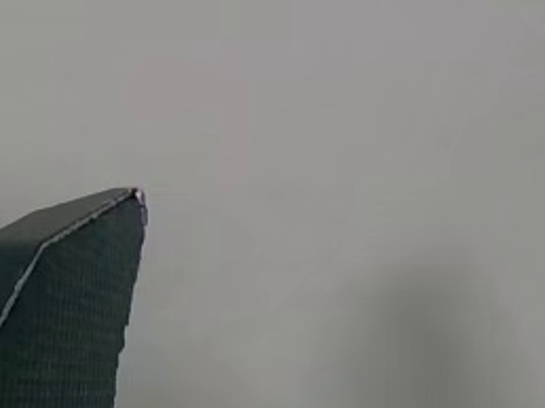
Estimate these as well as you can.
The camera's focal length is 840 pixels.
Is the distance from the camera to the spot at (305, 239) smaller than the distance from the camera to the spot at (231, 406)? No.
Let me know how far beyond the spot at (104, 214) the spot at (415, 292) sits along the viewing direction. 5.0 centimeters.
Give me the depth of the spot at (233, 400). 11.8 centimeters.
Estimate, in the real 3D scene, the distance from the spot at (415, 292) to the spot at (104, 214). 6.7 centimeters.
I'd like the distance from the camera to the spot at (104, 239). 9.2 centimeters.
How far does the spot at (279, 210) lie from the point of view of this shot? 15.0 centimeters.
